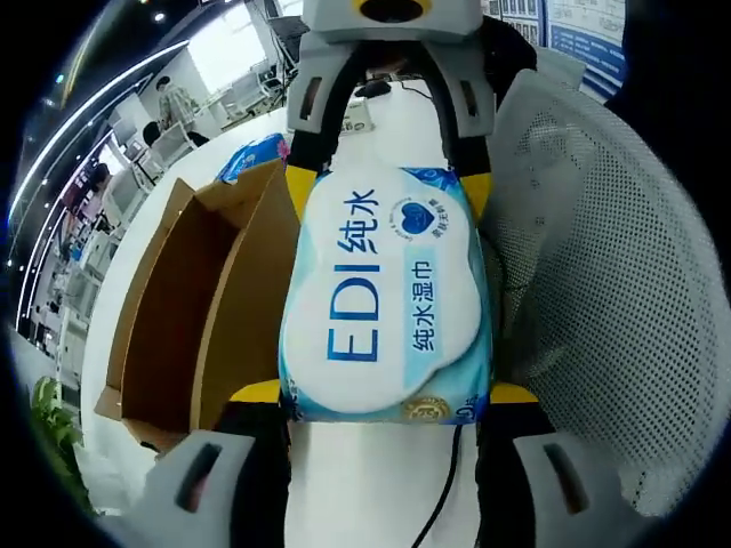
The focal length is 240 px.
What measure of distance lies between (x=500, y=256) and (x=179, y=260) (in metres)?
0.356

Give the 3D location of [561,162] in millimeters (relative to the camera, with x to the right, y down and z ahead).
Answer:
(144, -92, 135)

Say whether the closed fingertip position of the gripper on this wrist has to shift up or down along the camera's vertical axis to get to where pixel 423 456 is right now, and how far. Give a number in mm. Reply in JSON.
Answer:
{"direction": "down", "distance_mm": 83}

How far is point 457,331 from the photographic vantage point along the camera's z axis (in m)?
0.082

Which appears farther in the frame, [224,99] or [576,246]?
[224,99]

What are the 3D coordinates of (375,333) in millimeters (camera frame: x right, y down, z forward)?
(-2, 20, 83)

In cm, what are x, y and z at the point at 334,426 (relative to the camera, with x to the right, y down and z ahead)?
(-3.7, 11.9, 16.5)

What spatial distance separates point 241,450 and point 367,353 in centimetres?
5.4

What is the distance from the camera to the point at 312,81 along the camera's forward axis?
9.5 cm

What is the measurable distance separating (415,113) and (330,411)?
0.490 m

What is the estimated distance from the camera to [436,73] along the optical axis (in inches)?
3.52

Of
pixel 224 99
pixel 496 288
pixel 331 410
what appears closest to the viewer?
pixel 331 410

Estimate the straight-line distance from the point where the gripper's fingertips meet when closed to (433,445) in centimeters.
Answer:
8.9

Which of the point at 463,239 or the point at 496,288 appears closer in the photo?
the point at 463,239

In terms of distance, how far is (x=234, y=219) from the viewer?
27.2cm

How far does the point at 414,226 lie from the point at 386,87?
1.954 feet

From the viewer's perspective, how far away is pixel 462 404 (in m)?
0.081

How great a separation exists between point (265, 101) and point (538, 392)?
164.85 inches

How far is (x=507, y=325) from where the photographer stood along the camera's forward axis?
0.610 feet

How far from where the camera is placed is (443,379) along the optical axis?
80 mm

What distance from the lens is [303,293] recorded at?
0.292 feet

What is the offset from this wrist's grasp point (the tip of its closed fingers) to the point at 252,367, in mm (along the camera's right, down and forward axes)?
(-95, 18, 33)

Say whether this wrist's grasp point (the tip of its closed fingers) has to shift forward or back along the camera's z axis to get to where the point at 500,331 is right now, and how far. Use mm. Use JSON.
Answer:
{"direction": "forward", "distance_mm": 60}

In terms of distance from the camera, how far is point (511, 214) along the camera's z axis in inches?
8.11

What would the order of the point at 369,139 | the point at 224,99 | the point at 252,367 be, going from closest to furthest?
1. the point at 252,367
2. the point at 369,139
3. the point at 224,99

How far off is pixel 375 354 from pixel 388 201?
0.065 metres
